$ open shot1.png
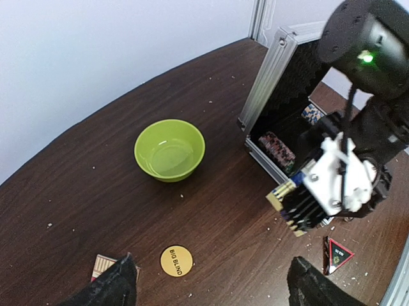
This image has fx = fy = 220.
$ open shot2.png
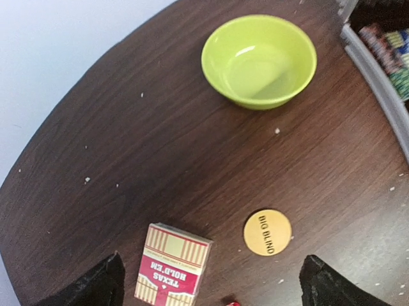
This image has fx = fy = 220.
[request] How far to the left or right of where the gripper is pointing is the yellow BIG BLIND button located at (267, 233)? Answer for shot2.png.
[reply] 0.055 meters to the right
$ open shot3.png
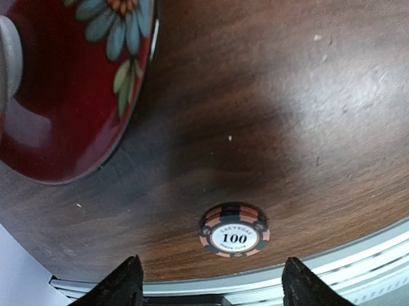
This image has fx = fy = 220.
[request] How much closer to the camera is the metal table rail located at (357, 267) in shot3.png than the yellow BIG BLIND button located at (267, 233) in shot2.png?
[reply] 0.062 meters
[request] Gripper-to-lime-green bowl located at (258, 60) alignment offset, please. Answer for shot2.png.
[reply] 0.055 meters to the right, then 0.098 meters up
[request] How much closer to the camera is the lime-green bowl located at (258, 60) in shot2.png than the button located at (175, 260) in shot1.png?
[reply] 0.062 meters
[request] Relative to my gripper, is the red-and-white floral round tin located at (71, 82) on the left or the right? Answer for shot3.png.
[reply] left
